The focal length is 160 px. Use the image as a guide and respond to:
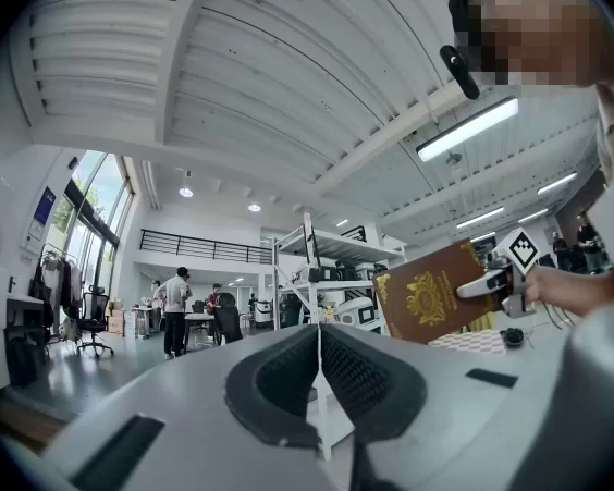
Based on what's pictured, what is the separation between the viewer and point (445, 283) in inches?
9.93

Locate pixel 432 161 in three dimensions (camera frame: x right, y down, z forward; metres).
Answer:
(1.748, -1.174, 1.779)

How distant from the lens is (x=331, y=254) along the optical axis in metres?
1.93

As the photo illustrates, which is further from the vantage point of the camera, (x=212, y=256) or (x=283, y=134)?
(x=212, y=256)

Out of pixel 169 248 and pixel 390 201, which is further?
pixel 169 248

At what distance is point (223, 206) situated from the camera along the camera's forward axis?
6948mm

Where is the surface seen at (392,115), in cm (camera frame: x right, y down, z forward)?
(84.4, -130.6, 126.0)

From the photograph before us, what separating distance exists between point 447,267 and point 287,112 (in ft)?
5.53

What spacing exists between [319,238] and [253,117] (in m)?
1.31

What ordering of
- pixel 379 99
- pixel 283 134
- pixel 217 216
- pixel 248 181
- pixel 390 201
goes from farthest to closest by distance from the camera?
1. pixel 217 216
2. pixel 390 201
3. pixel 248 181
4. pixel 283 134
5. pixel 379 99

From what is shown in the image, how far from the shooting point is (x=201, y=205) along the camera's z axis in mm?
6402

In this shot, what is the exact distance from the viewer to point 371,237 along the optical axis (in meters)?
3.05

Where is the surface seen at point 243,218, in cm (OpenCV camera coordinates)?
(-298.1, -126.0, 738.7)

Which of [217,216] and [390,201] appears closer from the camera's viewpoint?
[390,201]

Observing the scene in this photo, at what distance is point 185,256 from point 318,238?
250.96 inches

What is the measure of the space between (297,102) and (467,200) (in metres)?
3.54

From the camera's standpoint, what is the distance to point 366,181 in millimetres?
2267

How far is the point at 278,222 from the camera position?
8195 mm

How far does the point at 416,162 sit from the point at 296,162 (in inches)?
64.02

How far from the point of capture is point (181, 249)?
556.9 centimetres

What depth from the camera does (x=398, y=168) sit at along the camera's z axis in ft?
6.46

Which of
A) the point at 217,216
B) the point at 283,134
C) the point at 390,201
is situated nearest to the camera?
the point at 283,134

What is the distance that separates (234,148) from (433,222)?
4754mm
